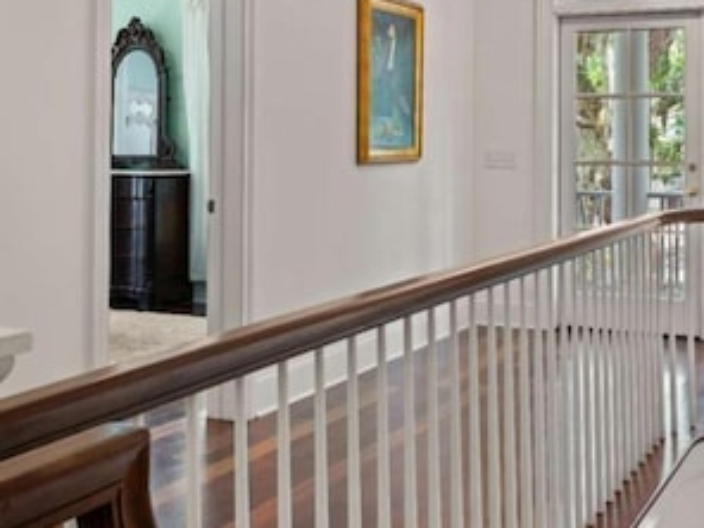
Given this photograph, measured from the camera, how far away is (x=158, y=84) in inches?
292

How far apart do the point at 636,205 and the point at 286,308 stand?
8.60ft

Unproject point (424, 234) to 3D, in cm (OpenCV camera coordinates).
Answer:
(41, -17, 588)

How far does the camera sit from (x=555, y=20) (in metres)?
6.23

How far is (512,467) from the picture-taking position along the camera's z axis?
2.53m

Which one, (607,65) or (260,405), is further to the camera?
(607,65)

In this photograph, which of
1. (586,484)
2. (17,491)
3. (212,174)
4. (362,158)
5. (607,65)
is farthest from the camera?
(607,65)

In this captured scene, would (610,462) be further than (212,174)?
No

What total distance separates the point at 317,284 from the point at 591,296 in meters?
1.82

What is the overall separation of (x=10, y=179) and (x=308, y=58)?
6.04 ft

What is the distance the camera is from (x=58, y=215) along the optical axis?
10.9ft

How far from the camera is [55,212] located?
3.31 meters

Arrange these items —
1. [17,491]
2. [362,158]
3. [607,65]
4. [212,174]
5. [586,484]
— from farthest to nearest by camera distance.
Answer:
[607,65] → [362,158] → [212,174] → [586,484] → [17,491]

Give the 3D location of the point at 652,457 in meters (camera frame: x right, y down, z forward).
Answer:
(1.12, 0.71, 3.92)

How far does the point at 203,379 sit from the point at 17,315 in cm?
201

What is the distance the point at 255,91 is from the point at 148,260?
3.14m

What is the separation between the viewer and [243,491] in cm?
142

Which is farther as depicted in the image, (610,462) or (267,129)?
(267,129)

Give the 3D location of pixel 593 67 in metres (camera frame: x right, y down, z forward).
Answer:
(1.48, -1.20, 6.24)

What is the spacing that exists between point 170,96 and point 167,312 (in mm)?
1543

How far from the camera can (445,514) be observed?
11.6 feet

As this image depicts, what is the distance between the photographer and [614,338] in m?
3.51

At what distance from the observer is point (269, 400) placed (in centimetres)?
456
